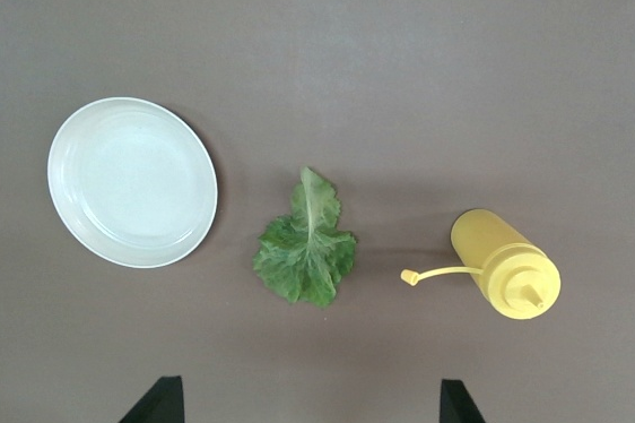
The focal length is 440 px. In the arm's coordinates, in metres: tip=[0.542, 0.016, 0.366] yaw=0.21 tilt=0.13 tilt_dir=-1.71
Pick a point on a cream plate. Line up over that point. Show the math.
Cream plate: pixel (132, 181)
Where the gripper would land: (346, 206)
Gap right in the picture ~ -0.257 m
Gap up in the picture ~ 0.034 m
Picture right, in the arm's axes = (cos(yaw), sin(yaw)) = (cos(0.21), sin(0.21)) = (0.978, 0.208)
Picture up, in the arm's axes = (-sin(yaw), cos(yaw)) = (-0.208, 0.978)
Move = gap right * picture right + gap up * picture up = -0.257 * (0.978, 0.208) + 0.034 * (-0.208, 0.978) = (-0.258, -0.020) m
Target = tip + move = (0.542, 0.016) + (-0.258, -0.020) = (0.284, -0.004) m
Length of the move = sqrt((-0.258)**2 + (-0.020)**2) = 0.259 m
Lined up before moving (within 0.02 m)? 0.259 >= 0.02, so no
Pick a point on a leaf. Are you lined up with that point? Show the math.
Leaf: pixel (303, 258)
Where the gripper would land: (346, 206)
Gap right in the picture ~ -0.052 m
Gap up in the picture ~ -0.058 m
Picture right, in the arm's axes = (cos(yaw), sin(yaw)) = (cos(0.21), sin(0.21)) = (0.978, 0.208)
Picture up, in the arm's axes = (-sin(yaw), cos(yaw)) = (-0.208, 0.978)
Move = gap right * picture right + gap up * picture up = -0.052 * (0.978, 0.208) + (-0.058) * (-0.208, 0.978) = (-0.039, -0.068) m
Target = tip + move = (0.542, 0.016) + (-0.039, -0.068) = (0.503, -0.052) m
Length of the move = sqrt((-0.039)**2 + (-0.068)**2) = 0.078 m
Lined up (within 0.02 m)? 0.078 >= 0.02, so no
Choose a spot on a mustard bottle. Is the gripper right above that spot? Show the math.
Mustard bottle: pixel (516, 277)
Where the gripper would land: (346, 206)
Gap right in the picture ~ 0.145 m
Gap up in the picture ~ -0.027 m
Picture right, in the arm's axes = (cos(yaw), sin(yaw)) = (cos(0.21), sin(0.21)) = (0.978, 0.208)
Picture up, in the arm's axes = (-sin(yaw), cos(yaw)) = (-0.208, 0.978)
Move = gap right * picture right + gap up * picture up = 0.145 * (0.978, 0.208) + (-0.027) * (-0.208, 0.978) = (0.147, 0.004) m
Target = tip + move = (0.542, 0.016) + (0.147, 0.004) = (0.689, 0.020) m
Length of the move = sqrt(0.147**2 + 0.004**2) = 0.147 m
Lined up (within 0.02 m)? 0.147 >= 0.02, so no
